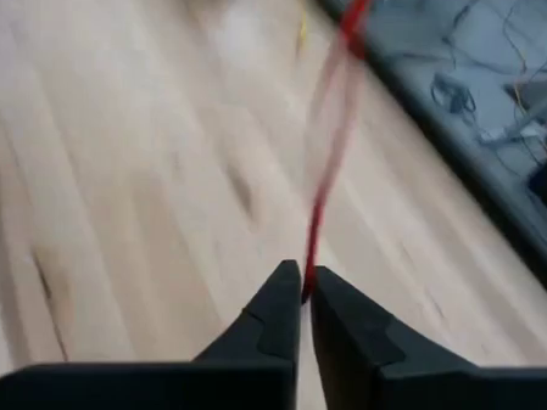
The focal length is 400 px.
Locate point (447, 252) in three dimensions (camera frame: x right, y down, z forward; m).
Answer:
(0.132, 0.036, 0.299)

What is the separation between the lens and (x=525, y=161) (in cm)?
232.4

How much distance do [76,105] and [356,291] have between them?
0.22m

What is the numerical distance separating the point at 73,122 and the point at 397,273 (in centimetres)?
22.3

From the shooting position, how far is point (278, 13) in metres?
0.42

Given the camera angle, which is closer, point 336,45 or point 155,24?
point 155,24

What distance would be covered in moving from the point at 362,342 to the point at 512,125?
9.392 ft

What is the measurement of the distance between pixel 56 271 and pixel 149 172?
0.253 feet

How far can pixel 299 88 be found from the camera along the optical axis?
349mm

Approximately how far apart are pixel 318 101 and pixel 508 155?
7.719 ft

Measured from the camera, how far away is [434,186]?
346 millimetres

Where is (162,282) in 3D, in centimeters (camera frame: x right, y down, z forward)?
(-5.5, 3.8, 19.3)

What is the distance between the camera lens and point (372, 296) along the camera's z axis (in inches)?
9.55

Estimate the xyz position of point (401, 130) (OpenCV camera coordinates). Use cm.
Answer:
(12.2, -7.1, 37.9)

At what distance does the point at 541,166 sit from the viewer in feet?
7.10

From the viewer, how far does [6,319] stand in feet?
0.52

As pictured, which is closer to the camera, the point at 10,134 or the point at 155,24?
the point at 10,134

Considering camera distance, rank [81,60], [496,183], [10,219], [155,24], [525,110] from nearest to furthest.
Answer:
1. [10,219]
2. [81,60]
3. [155,24]
4. [496,183]
5. [525,110]

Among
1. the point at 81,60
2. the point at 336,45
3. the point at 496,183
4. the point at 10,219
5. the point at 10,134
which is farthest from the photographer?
the point at 336,45

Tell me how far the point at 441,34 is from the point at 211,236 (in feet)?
11.21

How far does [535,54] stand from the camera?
356.0 centimetres

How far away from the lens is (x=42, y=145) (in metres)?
0.21

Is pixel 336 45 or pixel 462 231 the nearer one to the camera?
pixel 462 231
